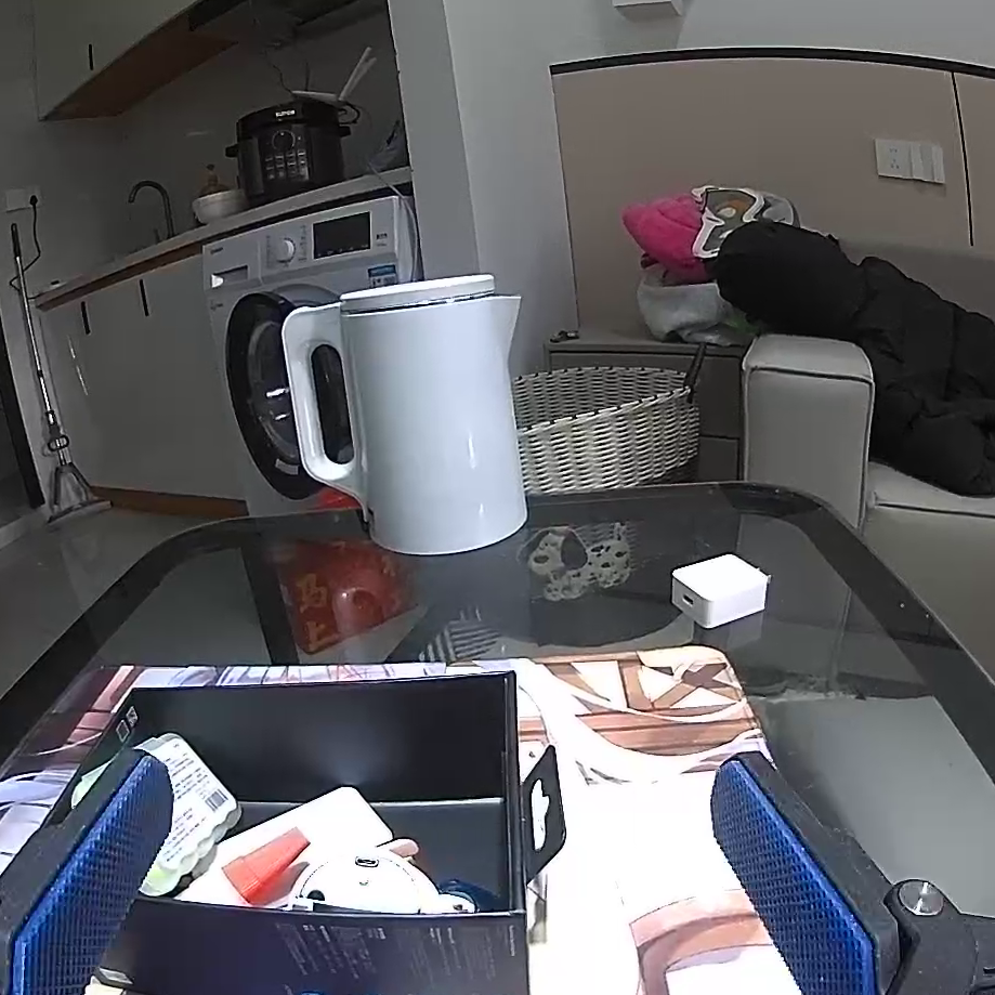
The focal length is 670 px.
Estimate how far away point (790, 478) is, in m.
0.823
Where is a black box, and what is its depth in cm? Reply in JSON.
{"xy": [432, 749], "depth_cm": 28.4}
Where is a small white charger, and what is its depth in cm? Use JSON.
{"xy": [715, 592], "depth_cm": 40.4}
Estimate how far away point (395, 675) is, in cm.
40.1
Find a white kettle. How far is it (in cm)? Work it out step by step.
Location: (432, 471)
Endpoints: (397, 285), (428, 554)
Apparent span = sqrt((428 - 397)**2 + (554 - 285)**2) = 271 px
Actual span ~ 22.3 cm
Distance = focal length * actual span / apparent span = 670 * 22.3 / 271 = 55.1 cm
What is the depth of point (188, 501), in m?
2.080
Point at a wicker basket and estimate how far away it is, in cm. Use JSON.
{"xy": [594, 427], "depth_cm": 97.8}
